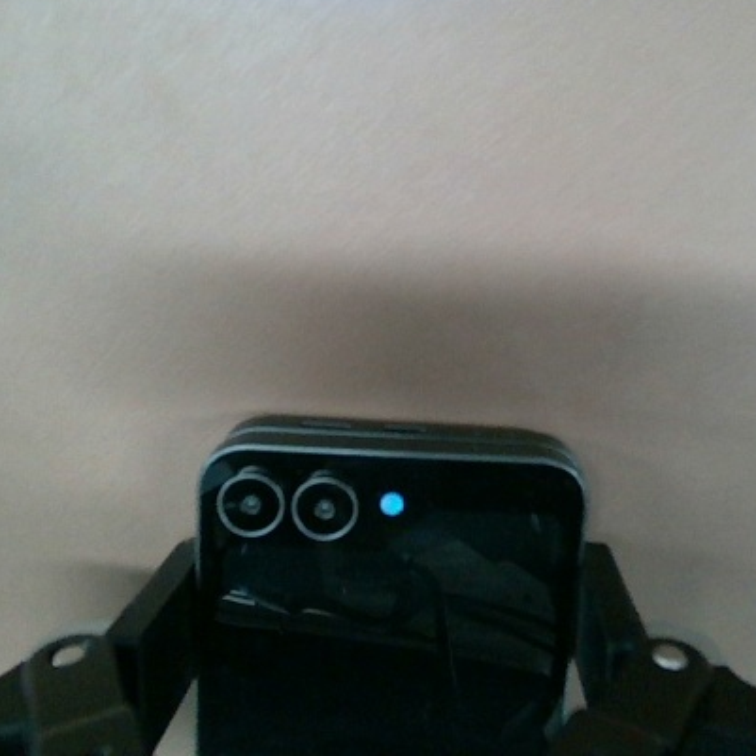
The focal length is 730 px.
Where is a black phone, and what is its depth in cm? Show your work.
Pixel: (389, 566)
Opposite edges: (200, 586), (577, 586)
Apparent span = 577 - 200 = 377 px
Physical span ≈ 7.0 cm
Distance from the camera = focal length · physical span / apparent span = 730 · 7.0 / 377 = 13.6 cm
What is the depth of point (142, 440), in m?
0.146
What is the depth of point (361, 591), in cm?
13.5
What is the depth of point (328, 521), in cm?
13.2
